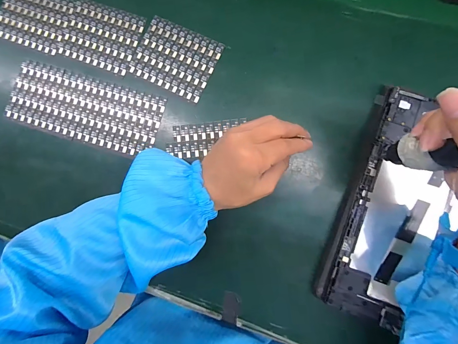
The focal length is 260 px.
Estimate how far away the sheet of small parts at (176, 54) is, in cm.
32.4
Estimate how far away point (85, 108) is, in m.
0.324
